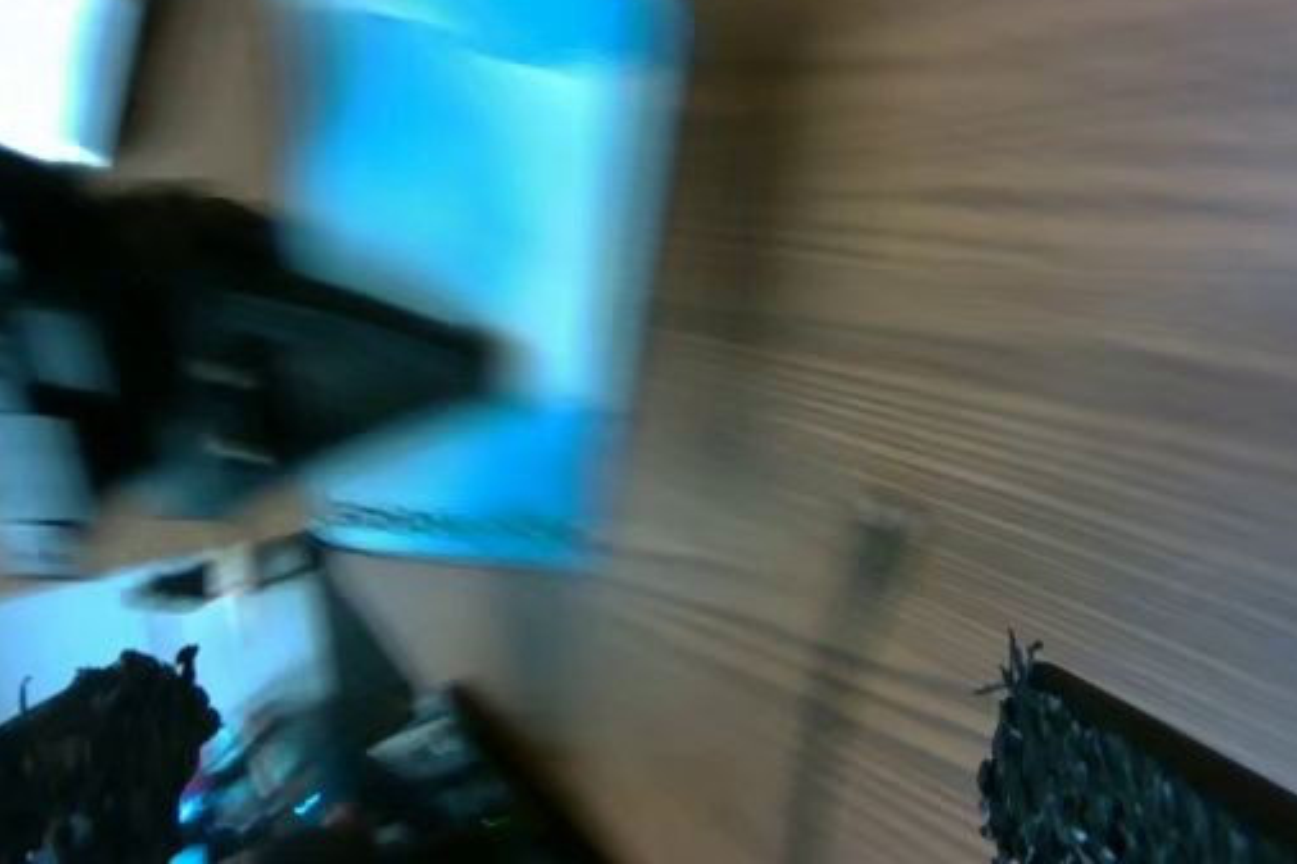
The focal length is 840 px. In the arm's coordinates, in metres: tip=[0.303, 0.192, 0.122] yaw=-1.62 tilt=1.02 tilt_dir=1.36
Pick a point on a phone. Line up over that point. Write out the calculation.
Phone: at (490, 57)
Where the gripper would land: (1181, 475)
Error right in the picture ≈ -0.104 m
Error up in the picture ≈ 0.080 m
Picture right, in the arm's axes = (cos(yaw), sin(yaw)) = (cos(-1.62), sin(-1.62)) = (-0.049, -0.999)
Picture up, in the arm's axes = (-sin(yaw), cos(yaw)) = (0.999, -0.049)
Move = error right × picture right + error up × picture up = -0.104 × (-0.049, -0.999) + 0.080 × (0.999, -0.049) = (0.085, 0.100) m
New position = tip + move = (0.303, 0.192) + (0.085, 0.100) = (0.388, 0.292) m
Distance to move = √(0.085² + 0.100²) = 0.131 m
Lined up before moving (within 0.02 m)? 0.131 ≥ 0.02, so no
